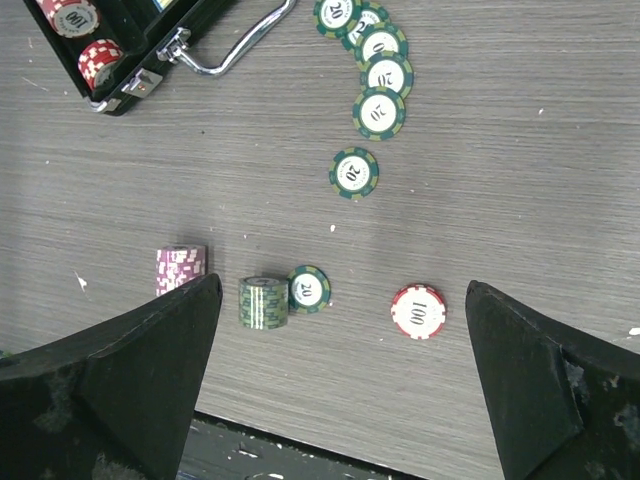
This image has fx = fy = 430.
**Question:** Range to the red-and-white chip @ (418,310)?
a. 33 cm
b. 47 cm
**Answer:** a

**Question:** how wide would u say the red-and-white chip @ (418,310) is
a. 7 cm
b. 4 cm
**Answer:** b

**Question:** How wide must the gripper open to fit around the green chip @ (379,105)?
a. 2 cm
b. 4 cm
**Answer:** b

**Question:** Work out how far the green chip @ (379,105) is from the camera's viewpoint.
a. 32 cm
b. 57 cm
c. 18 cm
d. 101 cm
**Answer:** a

